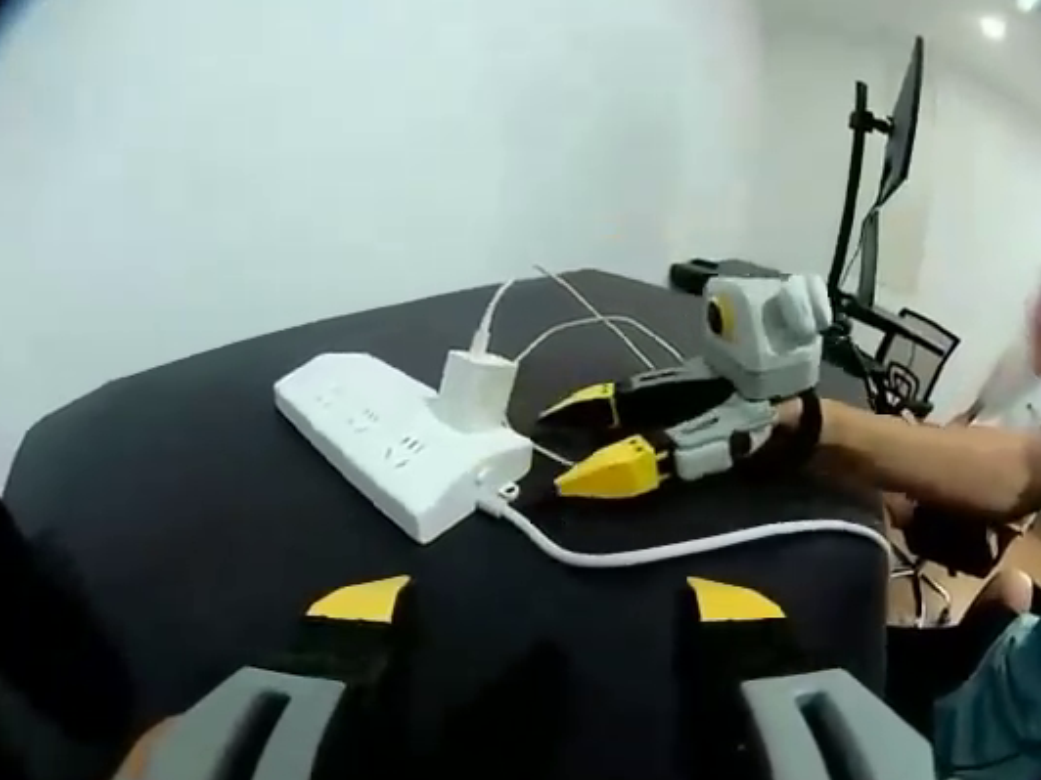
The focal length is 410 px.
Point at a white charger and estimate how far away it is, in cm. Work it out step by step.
Location: (476, 388)
Edge pixels: (464, 431), (484, 352)
Apparent size = √((484 - 464)² + (431 - 352)²) = 81 px
Real size ≈ 5.2 cm
Depth = focal length × real size / apparent size = 410 × 5.2 / 81 = 26.3 cm
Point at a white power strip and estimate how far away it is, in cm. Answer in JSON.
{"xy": [404, 442], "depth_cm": 24.5}
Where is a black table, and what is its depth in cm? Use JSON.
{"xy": [198, 515], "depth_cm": 19.4}
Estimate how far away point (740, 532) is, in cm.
21.0
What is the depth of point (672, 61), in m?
0.87
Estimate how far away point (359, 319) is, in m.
0.54
